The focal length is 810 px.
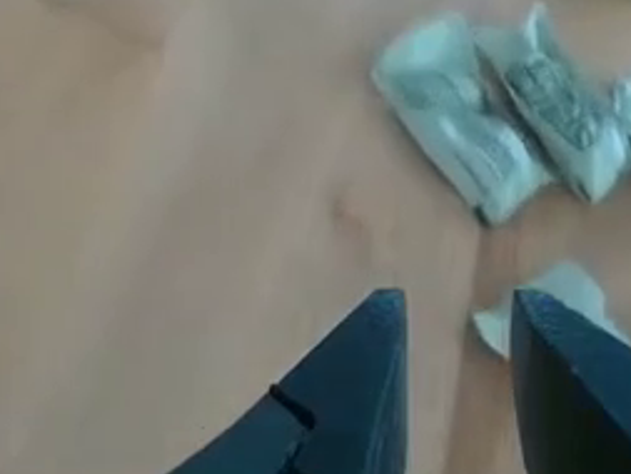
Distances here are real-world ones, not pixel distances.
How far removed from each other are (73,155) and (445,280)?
0.089 meters

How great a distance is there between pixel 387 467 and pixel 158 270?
11.5 cm

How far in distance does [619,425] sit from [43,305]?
0.428 ft

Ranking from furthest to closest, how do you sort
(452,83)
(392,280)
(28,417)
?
(452,83) > (392,280) > (28,417)

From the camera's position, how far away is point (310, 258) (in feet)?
0.608

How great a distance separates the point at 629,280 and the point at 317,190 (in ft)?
0.261

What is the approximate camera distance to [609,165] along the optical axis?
200 mm

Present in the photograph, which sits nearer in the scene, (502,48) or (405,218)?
(405,218)

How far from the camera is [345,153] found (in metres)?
0.199

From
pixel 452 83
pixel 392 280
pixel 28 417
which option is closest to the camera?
pixel 28 417

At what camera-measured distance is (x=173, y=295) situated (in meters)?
0.177

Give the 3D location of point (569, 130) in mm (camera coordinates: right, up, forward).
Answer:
(65, 27, 202)

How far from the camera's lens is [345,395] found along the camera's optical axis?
76 millimetres

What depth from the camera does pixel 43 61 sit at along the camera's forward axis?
7.78 inches

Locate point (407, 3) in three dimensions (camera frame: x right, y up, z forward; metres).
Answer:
(0.026, 0.065, 0.224)

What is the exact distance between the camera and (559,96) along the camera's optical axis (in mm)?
208

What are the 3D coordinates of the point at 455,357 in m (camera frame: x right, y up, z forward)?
(0.031, -0.027, 0.180)

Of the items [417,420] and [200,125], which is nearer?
[417,420]

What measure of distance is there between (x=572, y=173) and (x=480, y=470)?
3.02 inches

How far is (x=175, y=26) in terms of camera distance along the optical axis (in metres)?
0.208

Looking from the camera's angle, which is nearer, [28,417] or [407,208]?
[28,417]

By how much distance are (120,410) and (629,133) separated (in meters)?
0.143

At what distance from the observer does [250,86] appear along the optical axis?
20.4 centimetres
